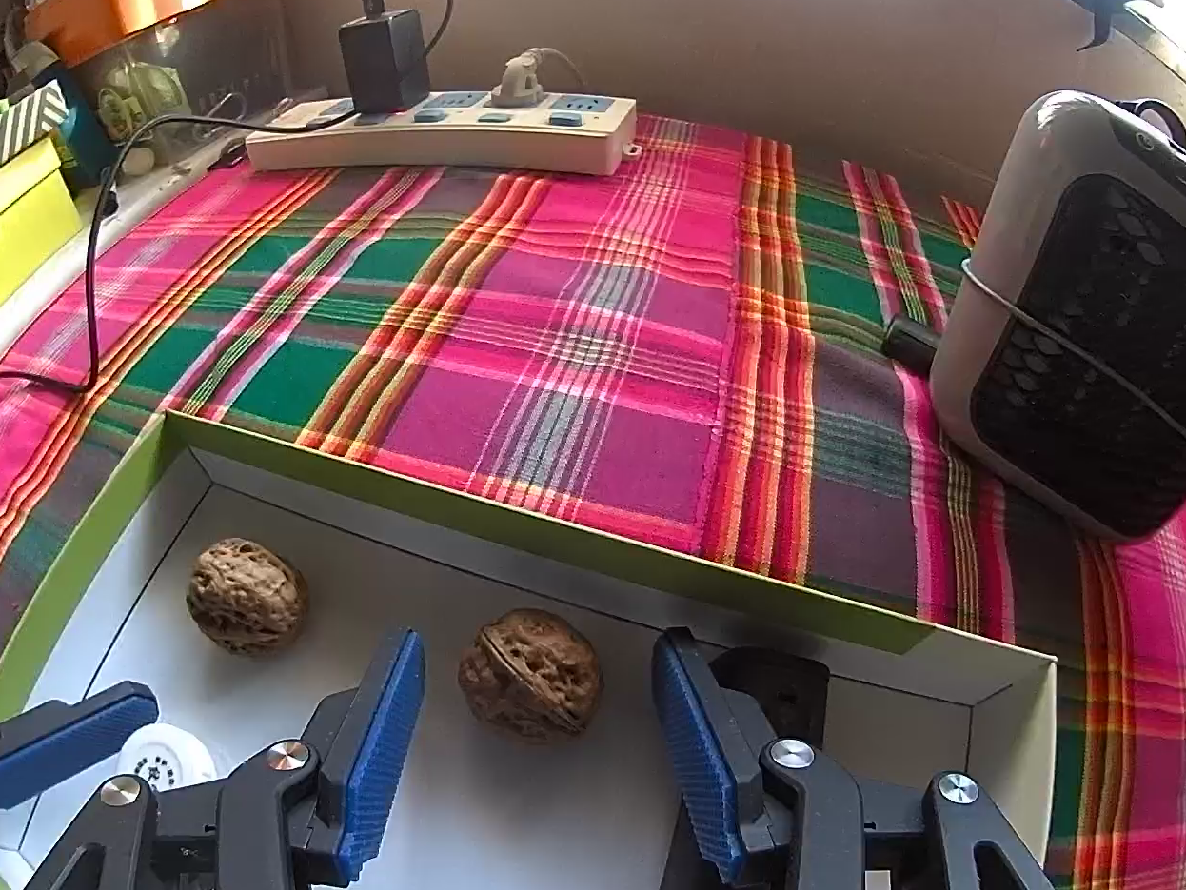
Query: If you pan a magnifier upward starting at the photo's bottom edge, which of the power strip or the walnut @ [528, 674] does it pass over first?
Result: the walnut
Query: If a function returns true when its first argument is nearer the camera, does `check(the power strip, the walnut)` return true?
Result: no
Query: In 'the power strip is ___ the camera than the walnut', which phrase, closer to or farther from, would make the sentence wrong?
Result: closer to
